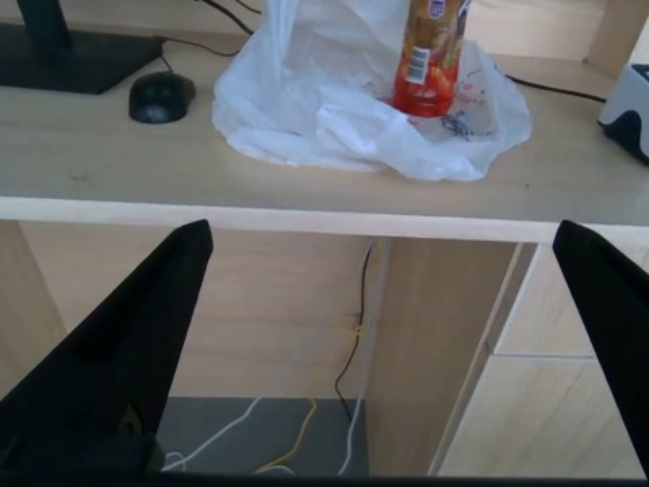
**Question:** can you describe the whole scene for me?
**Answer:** a light wood desk has a black computer mouse, a black stand base and a white plastic bag with a red and orange bottle on it. under the desk there are white, yellow and black cables, with some trailing over a grey floor. two black gripper fingers stick in from the left and right sides.

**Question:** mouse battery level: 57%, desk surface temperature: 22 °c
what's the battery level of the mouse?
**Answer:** 57%

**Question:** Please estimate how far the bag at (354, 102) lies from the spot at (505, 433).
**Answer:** Around 41.3cm.

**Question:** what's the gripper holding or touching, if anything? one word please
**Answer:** nothing

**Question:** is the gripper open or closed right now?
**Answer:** it's wide open

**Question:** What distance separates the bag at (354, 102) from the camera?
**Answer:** Maybe 30.1cm.

